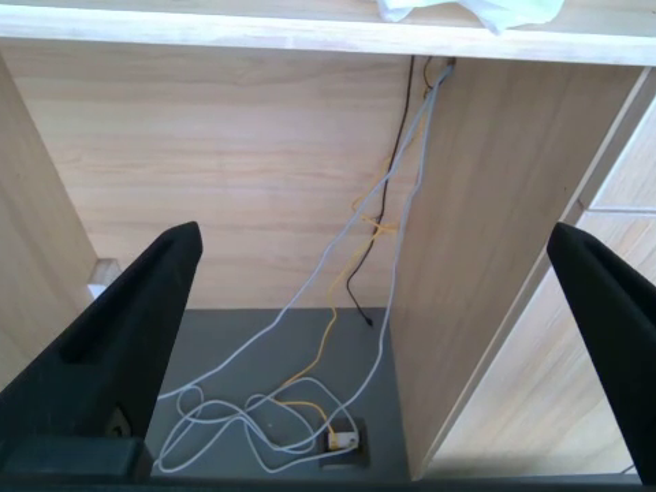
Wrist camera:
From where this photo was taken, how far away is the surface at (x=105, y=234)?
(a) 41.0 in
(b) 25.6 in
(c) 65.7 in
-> a
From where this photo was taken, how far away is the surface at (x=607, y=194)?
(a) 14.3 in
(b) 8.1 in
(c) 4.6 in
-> a
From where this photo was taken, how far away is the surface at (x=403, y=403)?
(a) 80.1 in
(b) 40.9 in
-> b
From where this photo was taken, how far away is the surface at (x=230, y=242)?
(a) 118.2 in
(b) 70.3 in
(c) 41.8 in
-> c
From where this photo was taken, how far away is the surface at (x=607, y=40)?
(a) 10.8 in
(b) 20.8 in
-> a
